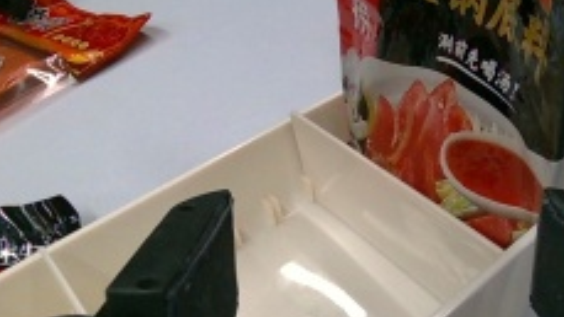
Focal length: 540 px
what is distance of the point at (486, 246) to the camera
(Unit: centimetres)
About 17.6 cm from the camera.
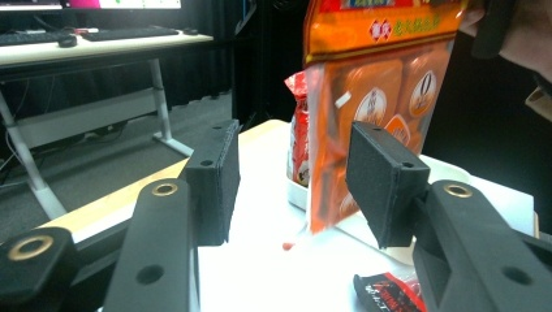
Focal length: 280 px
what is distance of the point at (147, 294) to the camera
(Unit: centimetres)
About 4.6 cm from the camera.
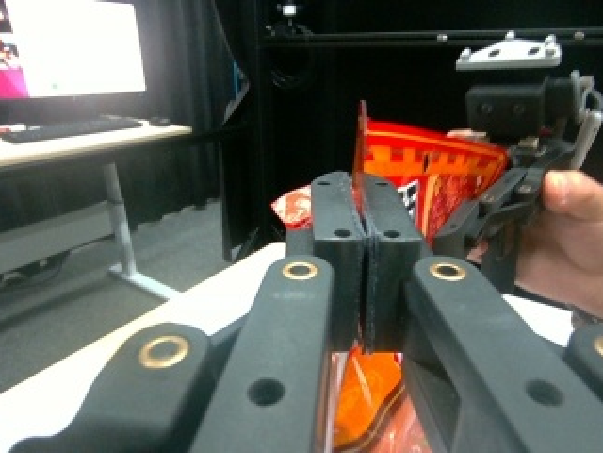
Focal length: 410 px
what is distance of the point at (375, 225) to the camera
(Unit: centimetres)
About 9.1 cm from the camera.
